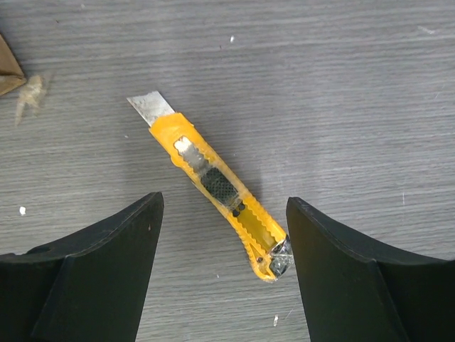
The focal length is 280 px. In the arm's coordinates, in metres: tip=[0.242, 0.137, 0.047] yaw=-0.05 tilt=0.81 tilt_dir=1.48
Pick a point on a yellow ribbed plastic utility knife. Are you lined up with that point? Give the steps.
Yellow ribbed plastic utility knife: at (264, 239)
Going straight down, the gripper lands at: (222, 197)
Offset right in the picture ≈ 0.027 m
Offset up in the picture ≈ -0.027 m
Picture right, in the arm's axes = (cos(yaw), sin(yaw)) = (cos(-0.05), sin(-0.05)) = (0.999, -0.050)
Picture up, in the arm's axes = (-sin(yaw), cos(yaw)) = (0.050, 0.999)
Move = offset right * picture right + offset up * picture up = 0.027 * (0.999, -0.050) + (-0.027) * (0.050, 0.999) = (0.026, -0.028) m
New position = tip + move = (0.242, 0.137) + (0.026, -0.028) = (0.268, 0.109) m
Distance to move = sqrt(0.026^2 + (-0.028)^2) = 0.038 m
Lined up (within 0.02 m)? 0.038 >= 0.02, so no
